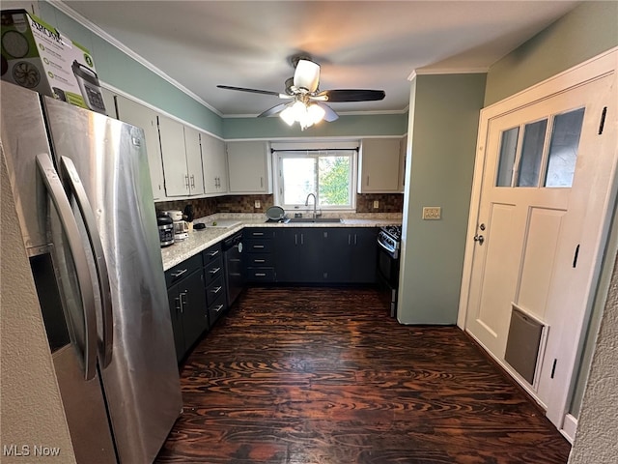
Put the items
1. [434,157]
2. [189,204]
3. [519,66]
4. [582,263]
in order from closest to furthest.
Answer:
[582,263]
[519,66]
[434,157]
[189,204]

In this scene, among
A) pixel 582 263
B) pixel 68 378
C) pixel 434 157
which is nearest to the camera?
pixel 68 378

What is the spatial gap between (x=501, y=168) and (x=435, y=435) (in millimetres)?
1925

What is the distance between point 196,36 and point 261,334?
2417 mm

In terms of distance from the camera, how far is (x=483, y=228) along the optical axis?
2145 mm

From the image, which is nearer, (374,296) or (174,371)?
(174,371)

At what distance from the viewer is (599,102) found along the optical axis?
1263mm

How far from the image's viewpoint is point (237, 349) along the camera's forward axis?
2.19 meters

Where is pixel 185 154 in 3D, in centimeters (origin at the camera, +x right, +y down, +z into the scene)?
(-127, -80, 259)

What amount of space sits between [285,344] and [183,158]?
2080 millimetres

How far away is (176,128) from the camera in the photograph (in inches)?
95.3

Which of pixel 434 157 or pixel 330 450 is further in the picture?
pixel 434 157

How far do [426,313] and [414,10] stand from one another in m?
2.41

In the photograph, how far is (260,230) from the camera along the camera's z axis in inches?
133

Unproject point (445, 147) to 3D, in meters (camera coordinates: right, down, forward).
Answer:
(1.21, -0.75, 2.22)

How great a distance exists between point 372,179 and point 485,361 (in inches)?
94.8

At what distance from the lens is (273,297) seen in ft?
10.6

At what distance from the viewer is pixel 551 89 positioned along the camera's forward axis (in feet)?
4.97

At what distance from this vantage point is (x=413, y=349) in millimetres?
2178

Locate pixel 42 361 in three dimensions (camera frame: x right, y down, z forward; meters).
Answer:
(-0.52, 0.25, 0.48)

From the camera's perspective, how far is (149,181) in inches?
50.3

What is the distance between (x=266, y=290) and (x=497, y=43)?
331 centimetres

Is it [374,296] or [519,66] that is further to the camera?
[374,296]
